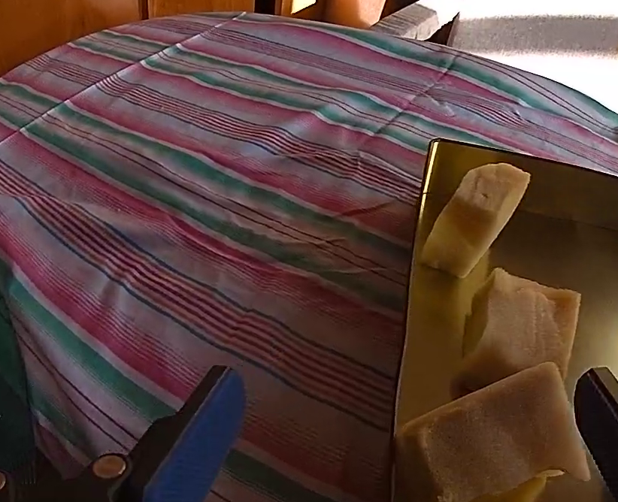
the spot at x=102, y=233 camera distance = 31.1 cm
depth to the spot at x=595, y=361 = 24.4 cm
the spot at x=332, y=423 distance to camera = 22.2 cm
the spot at x=465, y=152 z-depth = 32.1 cm
